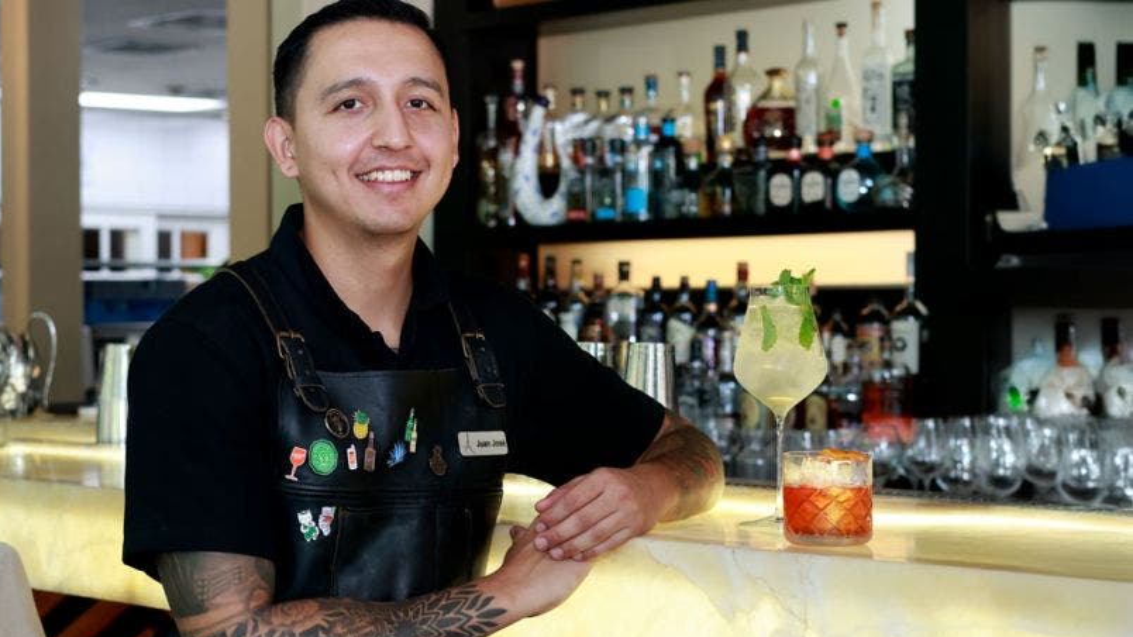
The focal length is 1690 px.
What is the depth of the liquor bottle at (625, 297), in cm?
398.4
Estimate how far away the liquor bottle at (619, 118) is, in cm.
399.6
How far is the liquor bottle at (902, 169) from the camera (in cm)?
353.3
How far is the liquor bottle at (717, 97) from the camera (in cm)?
386.9
